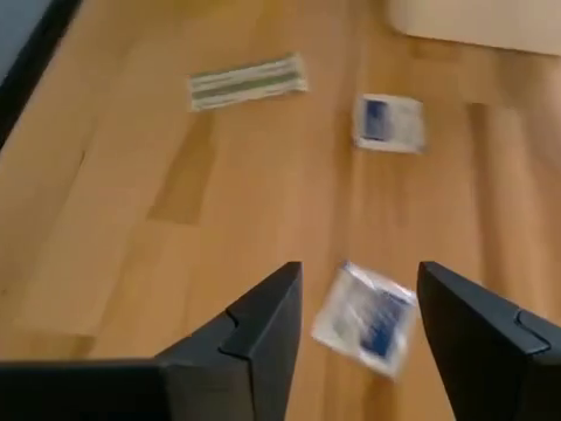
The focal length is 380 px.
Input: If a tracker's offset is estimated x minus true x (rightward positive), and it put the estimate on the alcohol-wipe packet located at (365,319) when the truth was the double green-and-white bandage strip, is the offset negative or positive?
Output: Positive.
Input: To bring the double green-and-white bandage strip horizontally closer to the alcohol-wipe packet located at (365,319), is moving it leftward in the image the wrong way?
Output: Yes.
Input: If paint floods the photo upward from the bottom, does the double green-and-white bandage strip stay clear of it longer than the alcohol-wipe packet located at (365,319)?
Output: Yes.
